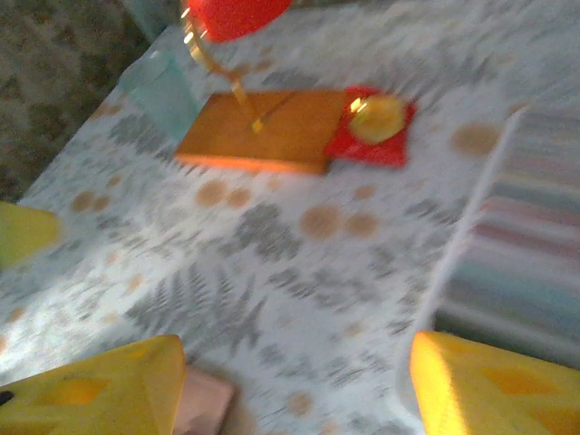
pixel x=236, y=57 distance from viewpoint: 0.58 m.
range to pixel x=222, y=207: 0.40 m.
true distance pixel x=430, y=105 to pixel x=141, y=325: 0.38 m.
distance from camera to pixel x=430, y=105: 0.39 m.
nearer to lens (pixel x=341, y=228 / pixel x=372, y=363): Pixel x=372, y=363.
